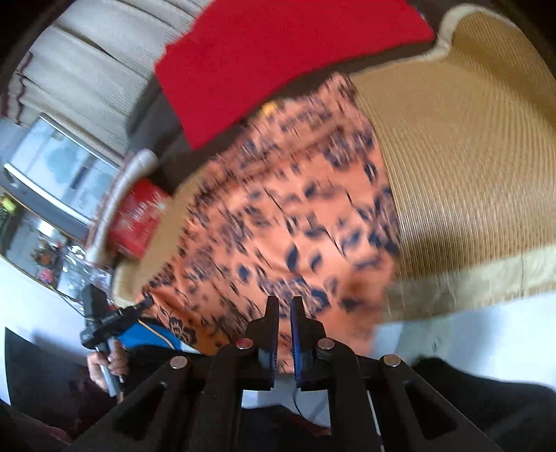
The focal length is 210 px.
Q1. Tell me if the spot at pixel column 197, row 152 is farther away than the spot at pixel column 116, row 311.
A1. yes

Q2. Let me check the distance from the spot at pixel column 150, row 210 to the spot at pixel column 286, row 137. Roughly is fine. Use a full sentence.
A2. The 3D distance between the spot at pixel column 150, row 210 and the spot at pixel column 286, row 137 comes to 75 cm.

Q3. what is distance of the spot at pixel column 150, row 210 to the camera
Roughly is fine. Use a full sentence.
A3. In camera coordinates, the spot at pixel column 150, row 210 has a depth of 80 cm.

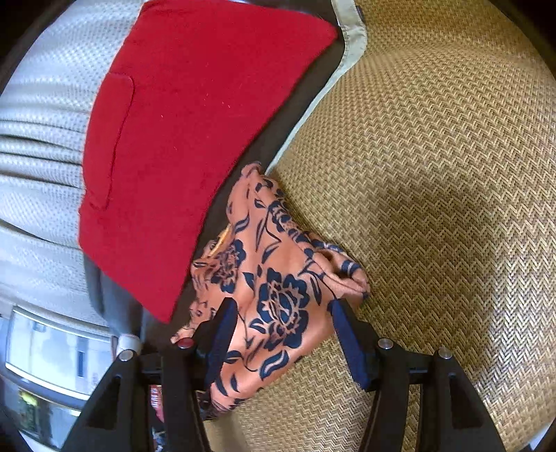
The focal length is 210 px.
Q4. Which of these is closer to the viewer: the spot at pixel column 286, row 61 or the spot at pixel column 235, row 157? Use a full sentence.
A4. Of the spot at pixel column 286, row 61 and the spot at pixel column 235, row 157, the lower depth value goes to the spot at pixel column 286, row 61.

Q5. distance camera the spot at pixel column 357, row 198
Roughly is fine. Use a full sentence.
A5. The scene depth at the spot at pixel column 357, row 198 is 16 cm.

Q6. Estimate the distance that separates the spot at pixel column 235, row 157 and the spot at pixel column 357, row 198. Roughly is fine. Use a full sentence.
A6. The vector from the spot at pixel column 235, row 157 to the spot at pixel column 357, row 198 has a length of 30 cm.

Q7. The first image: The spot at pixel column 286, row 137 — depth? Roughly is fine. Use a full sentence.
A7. The spot at pixel column 286, row 137 lies at roughly 30 cm from the camera.

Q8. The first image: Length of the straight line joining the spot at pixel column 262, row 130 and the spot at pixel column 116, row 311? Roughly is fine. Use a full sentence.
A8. The estimated distance from the spot at pixel column 116, row 311 to the spot at pixel column 262, row 130 is 46 cm.

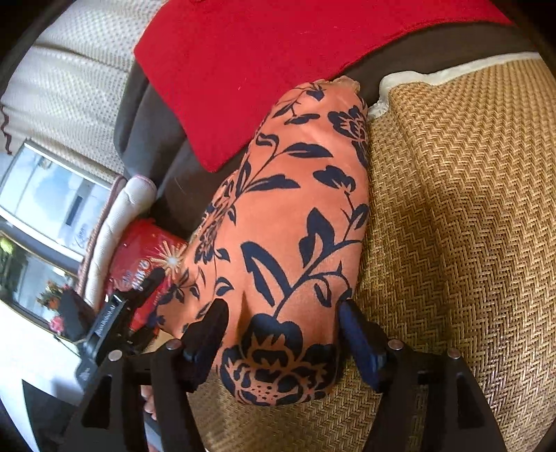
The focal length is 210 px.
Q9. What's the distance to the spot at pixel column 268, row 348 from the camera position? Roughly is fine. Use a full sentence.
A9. The camera sees the spot at pixel column 268, row 348 at a depth of 11 cm.

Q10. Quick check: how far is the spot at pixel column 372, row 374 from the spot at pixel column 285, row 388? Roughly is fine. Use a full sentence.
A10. A string stretched from the spot at pixel column 372, row 374 to the spot at pixel column 285, row 388 would measure 6 cm.

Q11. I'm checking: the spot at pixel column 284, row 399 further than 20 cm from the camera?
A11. no

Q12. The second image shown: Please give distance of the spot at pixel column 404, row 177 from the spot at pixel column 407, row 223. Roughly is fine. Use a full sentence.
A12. The 3D distance between the spot at pixel column 404, row 177 and the spot at pixel column 407, row 223 comes to 3 cm.

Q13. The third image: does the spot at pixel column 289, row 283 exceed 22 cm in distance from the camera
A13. no

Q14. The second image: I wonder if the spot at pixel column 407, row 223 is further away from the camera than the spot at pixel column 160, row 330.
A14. no

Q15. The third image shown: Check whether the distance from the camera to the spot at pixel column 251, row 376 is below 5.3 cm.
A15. no

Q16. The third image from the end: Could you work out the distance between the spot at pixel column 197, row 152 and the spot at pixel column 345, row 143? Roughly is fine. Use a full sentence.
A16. The spot at pixel column 197, row 152 and the spot at pixel column 345, row 143 are 69 cm apart.

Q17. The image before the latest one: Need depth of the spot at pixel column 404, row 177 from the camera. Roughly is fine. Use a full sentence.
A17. The scene depth at the spot at pixel column 404, row 177 is 13 cm.

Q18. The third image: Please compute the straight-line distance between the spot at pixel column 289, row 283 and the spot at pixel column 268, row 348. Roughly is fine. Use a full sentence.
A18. As the crow flies, the spot at pixel column 289, row 283 to the spot at pixel column 268, row 348 is 4 cm.

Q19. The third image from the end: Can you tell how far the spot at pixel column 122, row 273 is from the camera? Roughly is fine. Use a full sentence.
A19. The spot at pixel column 122, row 273 is at a depth of 77 cm.

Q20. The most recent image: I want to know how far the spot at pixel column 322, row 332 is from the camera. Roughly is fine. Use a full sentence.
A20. From the lens, the spot at pixel column 322, row 332 is about 11 cm away.

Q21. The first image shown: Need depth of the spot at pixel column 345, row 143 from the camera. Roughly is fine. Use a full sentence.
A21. The depth of the spot at pixel column 345, row 143 is 23 cm.

